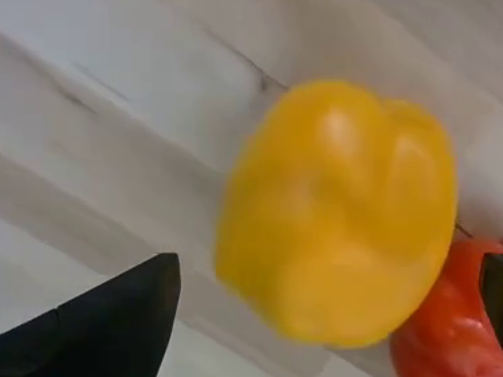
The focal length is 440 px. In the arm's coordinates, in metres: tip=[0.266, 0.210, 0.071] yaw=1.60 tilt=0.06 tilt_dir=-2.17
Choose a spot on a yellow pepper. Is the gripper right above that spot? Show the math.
Yellow pepper: at (334, 212)
Where the gripper would land: (340, 248)
Offset right in the image ≈ -0.002 m
Offset up in the image ≈ 0.010 m
Image right, in the arm's axes = (cos(yaw), sin(yaw)) = (cos(1.60), sin(1.60)) = (-0.029, 1.000)
Image up, in the arm's axes = (-sin(yaw), cos(yaw)) = (-1.000, -0.029)
Move = offset right * image right + offset up * image up = -0.002 * (-0.029, 1.000) + 0.010 * (-1.000, -0.029) = (-0.010, -0.002) m
Target = tip + move = (0.266, 0.210) + (-0.010, -0.002) = (0.256, 0.208) m
Length of the move = sqrt((-0.010)^2 + (-0.002)^2) = 0.010 m
Lined up (within 0.02 m)? 0.010 < 0.02, so yes
